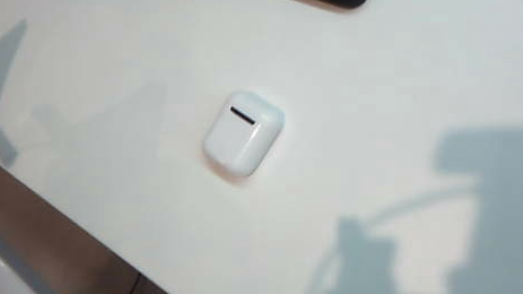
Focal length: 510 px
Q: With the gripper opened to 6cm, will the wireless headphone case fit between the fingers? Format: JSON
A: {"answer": true}
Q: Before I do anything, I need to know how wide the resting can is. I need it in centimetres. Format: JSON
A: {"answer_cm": null}
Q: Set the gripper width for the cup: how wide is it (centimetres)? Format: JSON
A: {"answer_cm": null}
